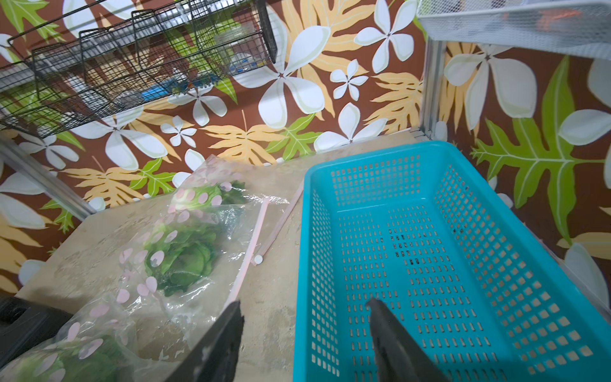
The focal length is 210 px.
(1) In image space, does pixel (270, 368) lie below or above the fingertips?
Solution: Below.
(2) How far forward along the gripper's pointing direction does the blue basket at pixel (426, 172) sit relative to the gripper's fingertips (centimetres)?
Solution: 31.2 centimetres.
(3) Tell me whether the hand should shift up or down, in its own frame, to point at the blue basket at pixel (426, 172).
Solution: Down.
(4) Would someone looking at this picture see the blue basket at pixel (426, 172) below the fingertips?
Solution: No.
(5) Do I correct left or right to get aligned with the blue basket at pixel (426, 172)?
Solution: Right.
